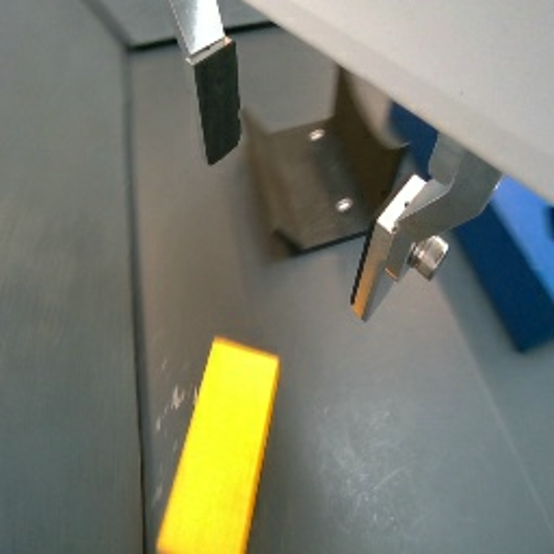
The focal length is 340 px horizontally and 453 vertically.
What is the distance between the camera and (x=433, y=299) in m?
0.281

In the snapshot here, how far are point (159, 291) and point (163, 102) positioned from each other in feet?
0.642

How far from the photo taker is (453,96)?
0.201 feet

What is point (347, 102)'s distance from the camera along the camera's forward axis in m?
0.320

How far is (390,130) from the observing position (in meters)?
0.368

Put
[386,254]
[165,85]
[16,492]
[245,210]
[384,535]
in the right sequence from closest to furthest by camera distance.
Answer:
[386,254] → [16,492] → [384,535] → [245,210] → [165,85]

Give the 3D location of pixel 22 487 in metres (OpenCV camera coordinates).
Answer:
(-0.129, 0.082, 0.174)

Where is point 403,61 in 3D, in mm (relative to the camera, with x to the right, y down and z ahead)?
(26, -31, 65)

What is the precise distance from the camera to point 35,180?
0.256 m

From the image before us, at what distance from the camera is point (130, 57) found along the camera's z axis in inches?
17.01

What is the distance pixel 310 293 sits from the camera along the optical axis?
28.5 cm

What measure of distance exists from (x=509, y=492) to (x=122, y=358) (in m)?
0.273

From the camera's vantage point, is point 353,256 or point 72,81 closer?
point 353,256

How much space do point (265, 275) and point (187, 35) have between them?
0.585 ft

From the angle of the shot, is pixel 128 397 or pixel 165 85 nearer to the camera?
pixel 128 397

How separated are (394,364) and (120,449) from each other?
0.654ft

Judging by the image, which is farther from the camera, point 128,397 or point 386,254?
point 128,397

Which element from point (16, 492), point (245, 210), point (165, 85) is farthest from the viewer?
point (165, 85)

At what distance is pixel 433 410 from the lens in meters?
0.243

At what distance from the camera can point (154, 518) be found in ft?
0.711

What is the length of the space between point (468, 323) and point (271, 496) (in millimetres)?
186

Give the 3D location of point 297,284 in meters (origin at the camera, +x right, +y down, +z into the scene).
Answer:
(0.023, 0.005, 0.289)

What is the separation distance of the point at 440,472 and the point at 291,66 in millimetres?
366
